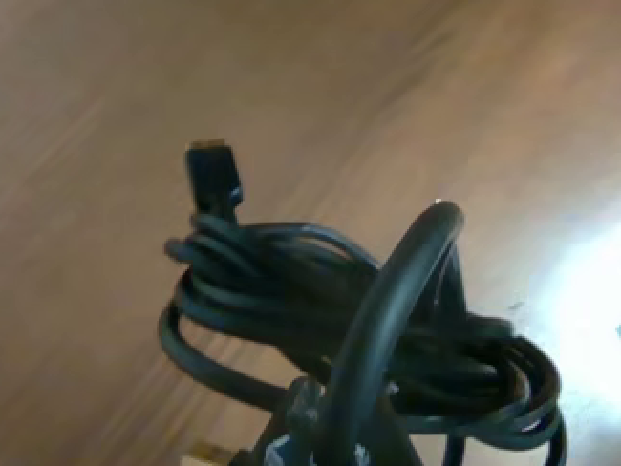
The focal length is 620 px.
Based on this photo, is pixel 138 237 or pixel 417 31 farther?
pixel 417 31

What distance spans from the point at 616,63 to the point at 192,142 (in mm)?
344

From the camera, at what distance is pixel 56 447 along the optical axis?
1.161ft

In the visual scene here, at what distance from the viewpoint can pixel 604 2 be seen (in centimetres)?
51.0

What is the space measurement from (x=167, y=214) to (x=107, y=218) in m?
0.037

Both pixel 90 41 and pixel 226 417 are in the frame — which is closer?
pixel 226 417

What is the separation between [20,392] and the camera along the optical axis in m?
0.364

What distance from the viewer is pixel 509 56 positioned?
18.93 inches

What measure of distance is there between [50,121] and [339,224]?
212mm

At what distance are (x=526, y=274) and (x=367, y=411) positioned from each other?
1.167 feet

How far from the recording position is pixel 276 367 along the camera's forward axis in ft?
1.232

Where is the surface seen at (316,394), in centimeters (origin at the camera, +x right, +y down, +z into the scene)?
(0.1, 2.2, 8.7)

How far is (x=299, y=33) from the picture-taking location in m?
0.477

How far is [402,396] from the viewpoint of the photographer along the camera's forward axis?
0.146 metres

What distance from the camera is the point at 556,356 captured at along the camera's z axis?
0.388 metres

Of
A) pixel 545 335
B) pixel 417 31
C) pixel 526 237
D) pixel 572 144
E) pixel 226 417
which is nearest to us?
pixel 226 417

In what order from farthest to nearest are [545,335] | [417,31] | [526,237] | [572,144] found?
[417,31]
[572,144]
[526,237]
[545,335]

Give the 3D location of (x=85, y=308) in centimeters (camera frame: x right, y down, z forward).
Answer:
(-13.5, 4.5, 38.5)

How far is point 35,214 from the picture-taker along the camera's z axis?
40.6 centimetres

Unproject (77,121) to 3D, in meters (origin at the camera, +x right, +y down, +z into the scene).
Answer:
(-0.161, -0.078, 0.435)

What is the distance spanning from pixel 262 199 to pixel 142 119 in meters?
0.105

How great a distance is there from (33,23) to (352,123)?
0.822 feet

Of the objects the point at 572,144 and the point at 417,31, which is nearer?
the point at 572,144
